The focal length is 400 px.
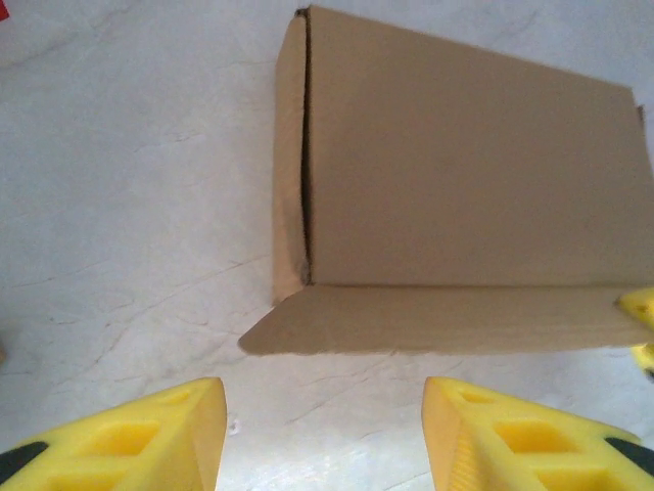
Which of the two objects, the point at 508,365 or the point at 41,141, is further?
the point at 508,365

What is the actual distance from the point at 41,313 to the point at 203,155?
118 millimetres

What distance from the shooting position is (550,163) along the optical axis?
0.263m

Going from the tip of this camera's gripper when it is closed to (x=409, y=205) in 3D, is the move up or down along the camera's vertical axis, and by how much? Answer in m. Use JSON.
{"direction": "up", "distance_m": 0.058}

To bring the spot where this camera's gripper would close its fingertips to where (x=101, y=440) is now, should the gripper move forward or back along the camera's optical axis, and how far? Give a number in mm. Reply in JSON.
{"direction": "back", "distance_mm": 24}

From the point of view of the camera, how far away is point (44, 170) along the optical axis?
0.203 m

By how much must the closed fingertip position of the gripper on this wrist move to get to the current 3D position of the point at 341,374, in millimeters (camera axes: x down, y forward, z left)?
(47, 165, -12)

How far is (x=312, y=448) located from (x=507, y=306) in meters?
0.143

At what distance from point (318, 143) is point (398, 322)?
10.0cm

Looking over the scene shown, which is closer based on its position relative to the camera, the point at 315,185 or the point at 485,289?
the point at 315,185

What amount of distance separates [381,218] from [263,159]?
0.291ft

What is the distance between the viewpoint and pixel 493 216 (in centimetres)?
23.9

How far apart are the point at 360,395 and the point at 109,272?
16.8 cm

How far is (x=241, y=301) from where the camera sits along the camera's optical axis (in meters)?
0.237

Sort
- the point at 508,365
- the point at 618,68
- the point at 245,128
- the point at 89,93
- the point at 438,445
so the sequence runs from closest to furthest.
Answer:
the point at 438,445, the point at 89,93, the point at 245,128, the point at 508,365, the point at 618,68

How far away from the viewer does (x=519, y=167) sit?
0.253 metres

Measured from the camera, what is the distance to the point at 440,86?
9.52 inches

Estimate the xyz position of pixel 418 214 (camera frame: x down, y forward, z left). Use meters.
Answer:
(-0.018, 0.222, -0.054)

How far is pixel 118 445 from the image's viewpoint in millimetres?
72

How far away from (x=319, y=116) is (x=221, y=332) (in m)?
0.132

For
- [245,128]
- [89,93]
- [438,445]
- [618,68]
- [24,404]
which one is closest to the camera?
[438,445]

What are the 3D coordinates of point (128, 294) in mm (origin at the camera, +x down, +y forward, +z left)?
(25, 212, 103)

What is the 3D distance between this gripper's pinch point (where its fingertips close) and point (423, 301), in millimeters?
125

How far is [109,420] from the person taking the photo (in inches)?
2.77

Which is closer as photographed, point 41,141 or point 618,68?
point 41,141

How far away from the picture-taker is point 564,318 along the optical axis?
0.715ft

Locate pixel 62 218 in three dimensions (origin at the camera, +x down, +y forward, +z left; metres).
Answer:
(-0.015, 0.204, 0.132)
